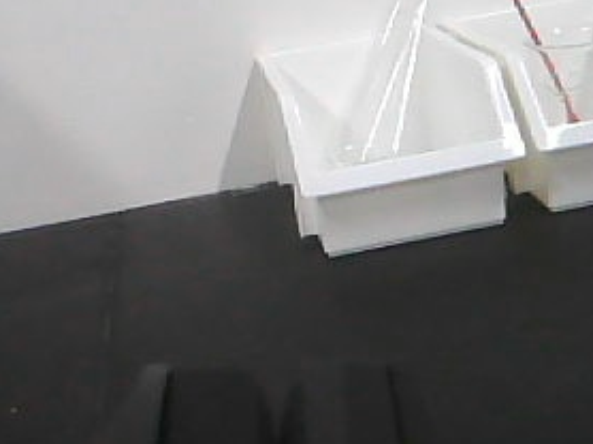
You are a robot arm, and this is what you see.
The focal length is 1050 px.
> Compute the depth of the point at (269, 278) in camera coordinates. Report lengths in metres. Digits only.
0.717
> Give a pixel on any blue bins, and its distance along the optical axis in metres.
Not in this picture
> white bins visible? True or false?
True
